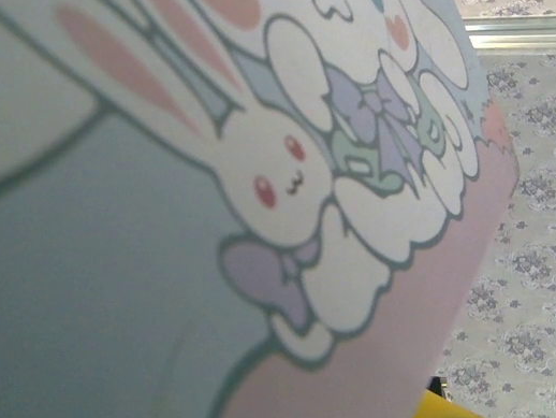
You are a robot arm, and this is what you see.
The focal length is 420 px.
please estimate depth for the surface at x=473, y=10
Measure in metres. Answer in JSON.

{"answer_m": 0.67}

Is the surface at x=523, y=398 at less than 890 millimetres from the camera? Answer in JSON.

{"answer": true}

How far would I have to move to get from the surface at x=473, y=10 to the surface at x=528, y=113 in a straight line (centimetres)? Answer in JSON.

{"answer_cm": 18}

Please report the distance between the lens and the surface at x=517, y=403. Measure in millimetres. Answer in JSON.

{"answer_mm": 561}

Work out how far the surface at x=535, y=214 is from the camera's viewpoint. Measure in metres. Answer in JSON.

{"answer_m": 0.62}

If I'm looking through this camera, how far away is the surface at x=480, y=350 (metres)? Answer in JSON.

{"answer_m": 0.59}

